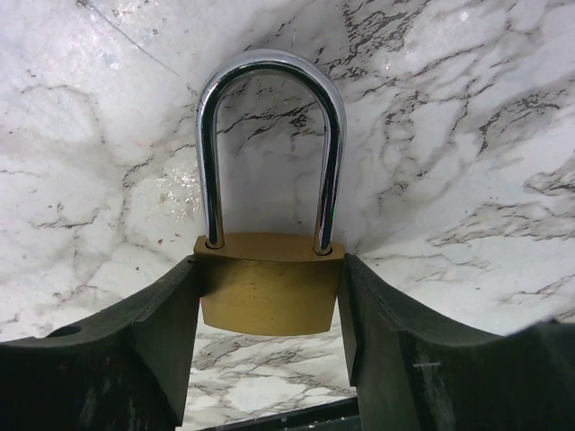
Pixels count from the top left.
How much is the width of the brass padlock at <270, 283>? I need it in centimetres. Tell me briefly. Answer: 4.6 cm wide.
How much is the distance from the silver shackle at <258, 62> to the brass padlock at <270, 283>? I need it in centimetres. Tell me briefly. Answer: About 7.9 cm, straight-line.
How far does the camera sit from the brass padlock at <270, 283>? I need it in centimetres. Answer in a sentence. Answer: I'd say 13.7 cm.
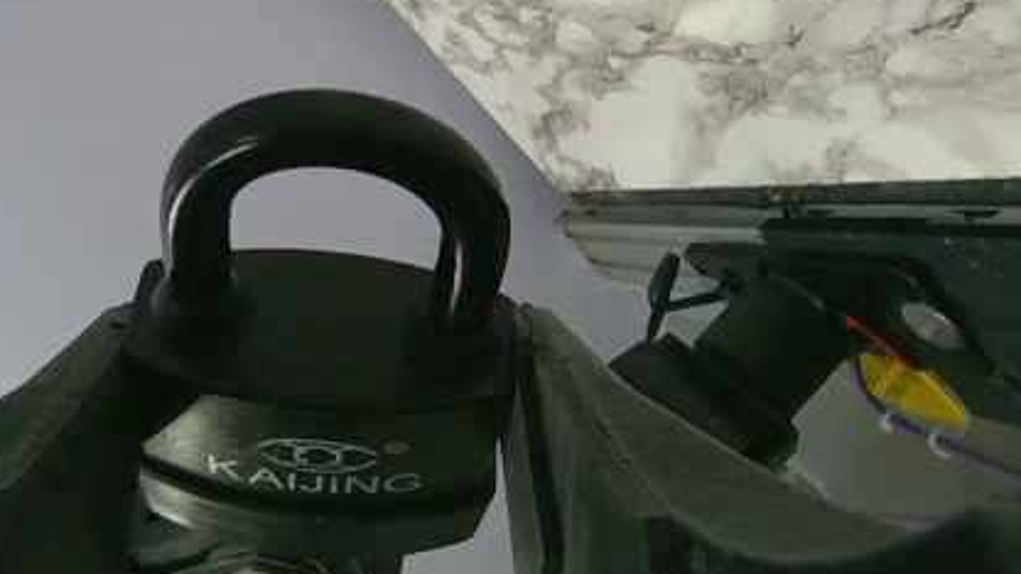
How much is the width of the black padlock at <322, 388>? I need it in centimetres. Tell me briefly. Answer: 5.2 cm wide.
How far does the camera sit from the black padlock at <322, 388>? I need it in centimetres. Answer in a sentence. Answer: I'd say 12.3 cm.
